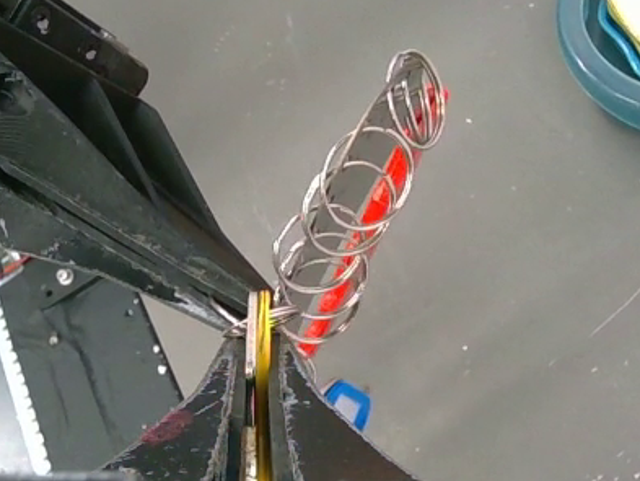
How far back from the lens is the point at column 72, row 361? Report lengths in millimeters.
489 millimeters
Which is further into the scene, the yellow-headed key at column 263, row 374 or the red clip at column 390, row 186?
the red clip
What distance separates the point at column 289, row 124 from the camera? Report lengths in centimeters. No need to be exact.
52 centimeters
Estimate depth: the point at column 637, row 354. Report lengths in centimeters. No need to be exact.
40 centimeters
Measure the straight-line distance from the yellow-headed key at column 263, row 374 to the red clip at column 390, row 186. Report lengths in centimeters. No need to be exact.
6 centimeters
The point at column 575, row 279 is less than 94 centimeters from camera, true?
yes
